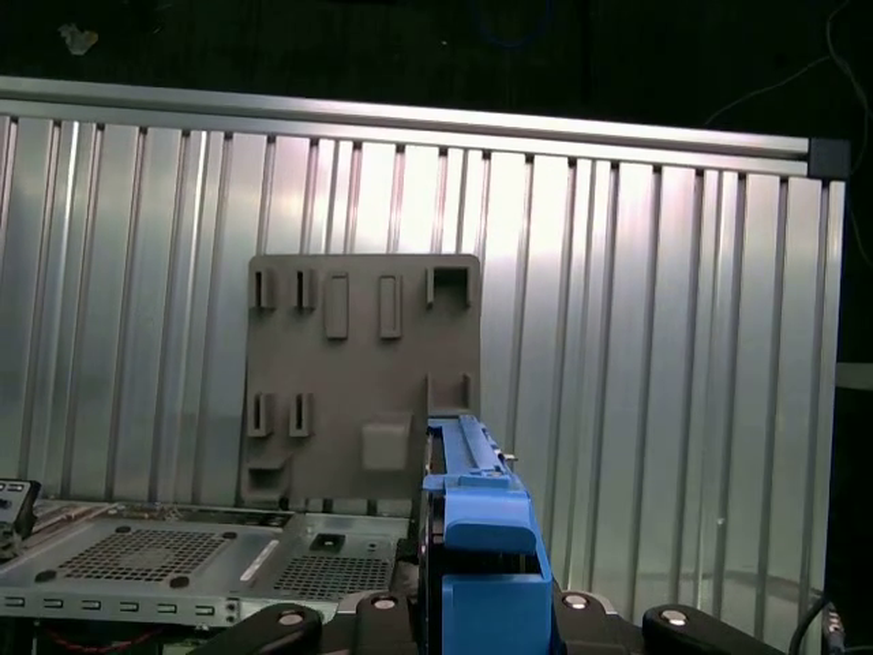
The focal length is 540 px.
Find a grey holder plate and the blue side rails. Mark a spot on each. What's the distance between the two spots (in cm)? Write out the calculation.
Grey holder plate: pixel (362, 384), depth ≈ 47.8 cm
Blue side rails: pixel (480, 539), depth ≈ 10.7 cm
Gap across the image ≈ 7.5 cm
Depth gap = 47.8 − 10.7 = 37.1 cm
Total distance = √(gap across the image² + depth gap²) = √(7.5² + 37.1²) = 37.9 cm
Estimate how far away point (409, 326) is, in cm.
47.9
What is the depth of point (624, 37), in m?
1.313
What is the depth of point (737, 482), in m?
0.490
